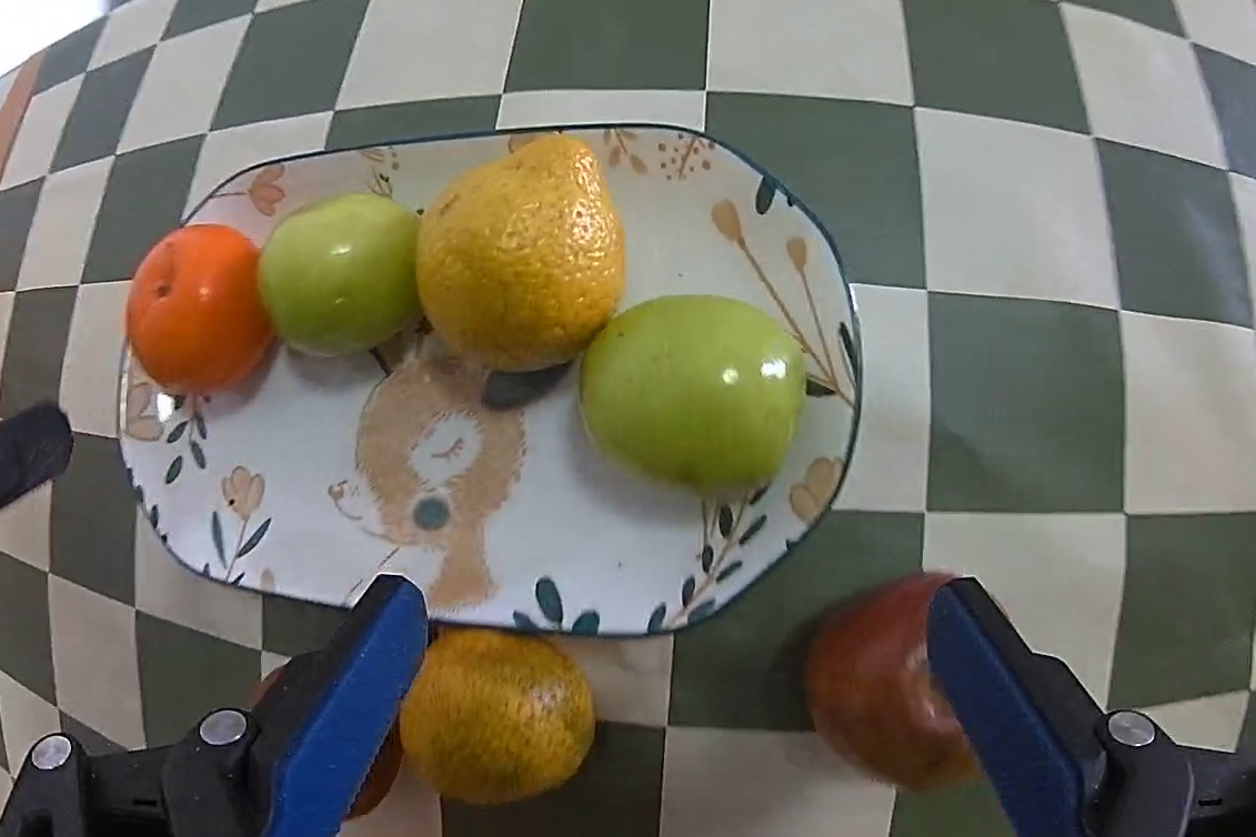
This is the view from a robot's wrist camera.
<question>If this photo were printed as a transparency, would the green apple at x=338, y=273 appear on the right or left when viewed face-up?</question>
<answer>left</answer>
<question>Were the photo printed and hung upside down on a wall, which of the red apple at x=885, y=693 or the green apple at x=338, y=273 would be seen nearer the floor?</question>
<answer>the green apple</answer>
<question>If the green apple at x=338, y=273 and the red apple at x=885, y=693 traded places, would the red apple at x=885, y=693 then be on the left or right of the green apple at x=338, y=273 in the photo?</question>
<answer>left</answer>
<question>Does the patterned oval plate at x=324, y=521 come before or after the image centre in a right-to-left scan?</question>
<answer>after</answer>
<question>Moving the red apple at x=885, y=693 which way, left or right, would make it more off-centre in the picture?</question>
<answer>right</answer>
